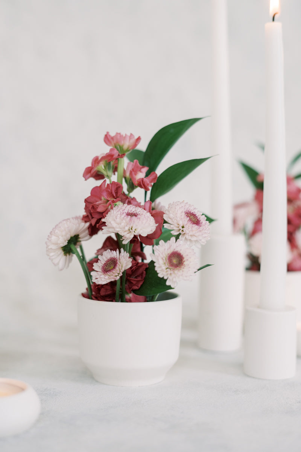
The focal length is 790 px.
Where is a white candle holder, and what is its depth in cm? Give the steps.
Pixel: (222, 293)
Edges: (218, 351), (226, 236)
Size in pixels = sqrt((226 - 218)**2 + (351 - 236)**2) = 115 px
True size ~ 11.6 cm
Depth = focal length * true size / size in pixels = 790 * 11.6 / 115 = 79.7 cm
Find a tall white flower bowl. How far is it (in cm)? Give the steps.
Pixel: (130, 339)
Edges: (79, 345), (180, 333)
Size in pixels = sqrt((180 - 79)**2 + (345 - 333)**2) = 102 px
True size ~ 8.5 cm
Depth = focal length * true size / size in pixels = 790 * 8.5 / 102 = 65.8 cm
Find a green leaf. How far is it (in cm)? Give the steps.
Pixel: (165, 142)
Edges: (143, 164), (197, 117)
Size in pixels = sqrt((197 - 143)**2 + (164 - 117)**2) = 72 px
True size ~ 6.4 cm
Depth = focal length * true size / size in pixels = 790 * 6.4 / 72 = 70.2 cm
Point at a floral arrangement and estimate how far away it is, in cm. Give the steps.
Pixel: (134, 222)
Edges: (110, 301), (161, 129)
Size in pixels = sqrt((161 - 110)**2 + (301 - 129)**2) = 179 px
True size ~ 15.2 cm
Depth = focal length * true size / size in pixels = 790 * 15.2 / 179 = 67.1 cm
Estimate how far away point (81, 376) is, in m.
0.70
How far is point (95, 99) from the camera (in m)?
1.00
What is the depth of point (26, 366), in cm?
72.5
